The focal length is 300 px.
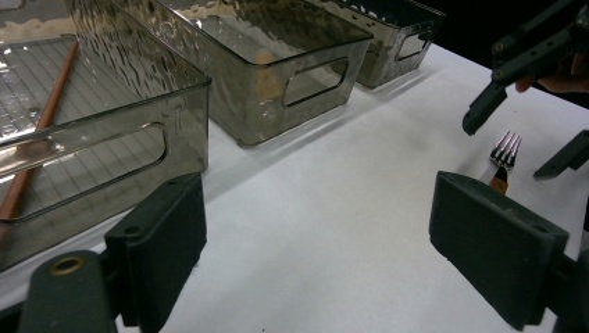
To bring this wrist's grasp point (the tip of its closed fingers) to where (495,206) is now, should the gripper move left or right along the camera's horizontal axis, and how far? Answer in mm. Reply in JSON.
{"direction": "right", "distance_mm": 38}

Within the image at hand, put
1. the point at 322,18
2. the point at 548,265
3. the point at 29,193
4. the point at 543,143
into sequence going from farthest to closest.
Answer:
the point at 543,143
the point at 322,18
the point at 29,193
the point at 548,265

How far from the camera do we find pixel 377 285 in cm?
18.9

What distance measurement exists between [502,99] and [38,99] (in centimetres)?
37.6

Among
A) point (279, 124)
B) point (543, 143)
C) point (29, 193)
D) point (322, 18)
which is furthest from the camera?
point (543, 143)

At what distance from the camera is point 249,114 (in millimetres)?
230

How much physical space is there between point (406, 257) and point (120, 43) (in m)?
0.28

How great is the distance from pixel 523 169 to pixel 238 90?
0.991ft

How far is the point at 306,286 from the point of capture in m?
0.18

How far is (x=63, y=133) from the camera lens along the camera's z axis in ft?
0.43

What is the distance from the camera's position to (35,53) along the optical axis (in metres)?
0.29

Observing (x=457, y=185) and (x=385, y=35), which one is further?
(x=385, y=35)

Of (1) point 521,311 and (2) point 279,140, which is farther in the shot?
(2) point 279,140

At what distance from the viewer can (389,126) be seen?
1.055ft

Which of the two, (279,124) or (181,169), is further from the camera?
(279,124)

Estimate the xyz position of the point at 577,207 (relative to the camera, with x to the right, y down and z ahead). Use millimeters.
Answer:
(271, 39, 284)

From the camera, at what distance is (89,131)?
0.14 m

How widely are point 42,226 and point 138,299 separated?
125mm

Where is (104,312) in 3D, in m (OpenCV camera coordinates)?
(-0.031, 0.024, 0.049)

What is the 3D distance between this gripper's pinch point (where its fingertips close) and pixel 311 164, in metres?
0.14

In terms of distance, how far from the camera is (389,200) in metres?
0.24

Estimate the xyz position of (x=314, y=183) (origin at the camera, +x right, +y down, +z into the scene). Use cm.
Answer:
(1.7, 1.4, 24.1)

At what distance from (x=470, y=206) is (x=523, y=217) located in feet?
0.04

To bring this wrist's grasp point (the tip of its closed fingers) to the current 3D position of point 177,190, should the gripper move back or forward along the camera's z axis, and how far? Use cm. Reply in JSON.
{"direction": "back", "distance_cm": 2.7}

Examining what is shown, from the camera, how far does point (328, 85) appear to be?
0.35 metres

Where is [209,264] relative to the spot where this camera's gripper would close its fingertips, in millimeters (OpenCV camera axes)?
(-60, 51, 64)

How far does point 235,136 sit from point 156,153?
6.4cm
